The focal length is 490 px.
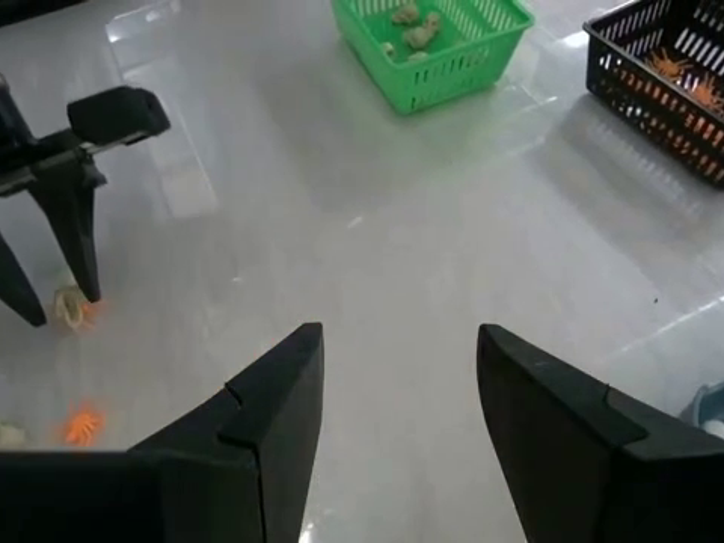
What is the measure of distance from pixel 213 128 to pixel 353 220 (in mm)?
145

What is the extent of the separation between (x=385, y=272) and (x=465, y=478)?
0.13 m

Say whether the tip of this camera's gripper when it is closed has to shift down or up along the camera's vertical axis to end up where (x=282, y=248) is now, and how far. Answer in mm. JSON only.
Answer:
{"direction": "up", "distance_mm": 34}

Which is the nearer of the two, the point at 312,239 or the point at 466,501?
the point at 466,501

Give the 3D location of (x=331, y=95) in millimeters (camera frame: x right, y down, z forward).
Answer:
(-25, -142, 396)

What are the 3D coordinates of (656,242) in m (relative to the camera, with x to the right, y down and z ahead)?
(0.187, -0.019, 0.310)

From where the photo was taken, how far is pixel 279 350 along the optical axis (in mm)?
90

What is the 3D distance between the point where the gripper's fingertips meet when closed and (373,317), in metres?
0.19

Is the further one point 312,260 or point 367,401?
point 312,260

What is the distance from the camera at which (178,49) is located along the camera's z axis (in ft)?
1.45

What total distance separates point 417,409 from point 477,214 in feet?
0.45

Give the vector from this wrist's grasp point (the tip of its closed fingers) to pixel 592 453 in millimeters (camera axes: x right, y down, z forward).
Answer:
(20, 6, -44)

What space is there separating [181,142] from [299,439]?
1.156ft

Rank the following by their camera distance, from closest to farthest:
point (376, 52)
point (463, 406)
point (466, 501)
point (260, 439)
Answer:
point (260, 439), point (466, 501), point (463, 406), point (376, 52)

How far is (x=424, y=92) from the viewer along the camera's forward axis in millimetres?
358

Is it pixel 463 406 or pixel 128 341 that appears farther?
pixel 128 341

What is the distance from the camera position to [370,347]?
286 mm

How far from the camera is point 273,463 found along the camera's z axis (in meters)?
0.06

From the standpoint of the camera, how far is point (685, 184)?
0.33 m

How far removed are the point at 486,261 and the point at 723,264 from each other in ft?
0.47

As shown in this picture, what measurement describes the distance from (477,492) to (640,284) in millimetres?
160

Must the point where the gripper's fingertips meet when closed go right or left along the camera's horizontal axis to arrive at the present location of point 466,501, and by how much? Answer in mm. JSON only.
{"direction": "right", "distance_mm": 41}

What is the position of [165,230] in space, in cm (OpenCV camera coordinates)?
(-13.5, -2.8, 33.8)

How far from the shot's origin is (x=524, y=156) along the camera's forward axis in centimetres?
35.2

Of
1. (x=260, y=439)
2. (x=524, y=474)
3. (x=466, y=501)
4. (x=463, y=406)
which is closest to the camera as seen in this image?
(x=260, y=439)

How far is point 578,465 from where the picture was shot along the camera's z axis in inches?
2.68

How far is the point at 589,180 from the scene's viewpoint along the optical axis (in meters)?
0.34
